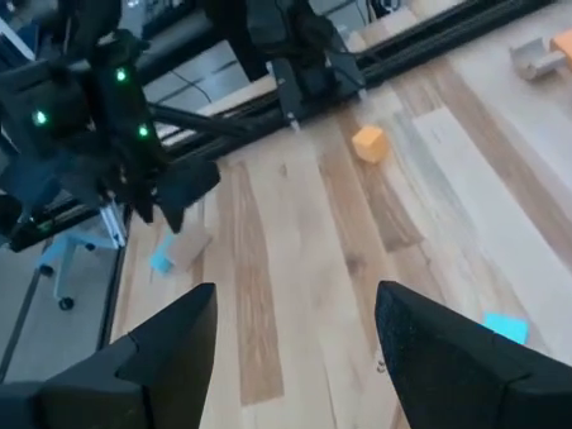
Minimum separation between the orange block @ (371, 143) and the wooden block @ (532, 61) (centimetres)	16.8 cm
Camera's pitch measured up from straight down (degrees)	47 degrees
